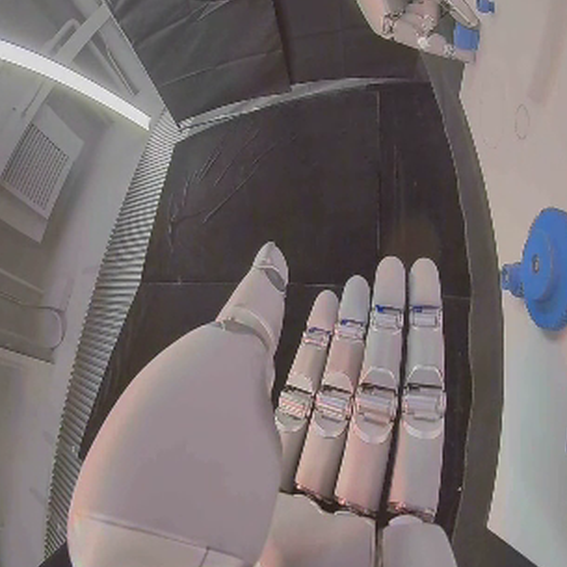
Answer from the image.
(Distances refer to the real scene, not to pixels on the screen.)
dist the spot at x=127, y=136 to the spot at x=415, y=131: 2.04 meters
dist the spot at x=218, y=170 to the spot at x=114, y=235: 0.79 meters
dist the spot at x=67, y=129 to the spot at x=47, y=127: 0.19 meters
